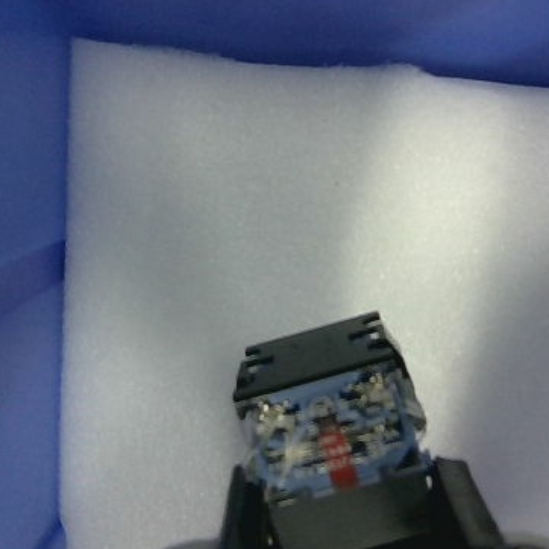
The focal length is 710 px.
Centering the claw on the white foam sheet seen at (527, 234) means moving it 4.9 centimeters to the right and 5.9 centimeters up.
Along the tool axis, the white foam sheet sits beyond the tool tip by 3.1 centimeters.
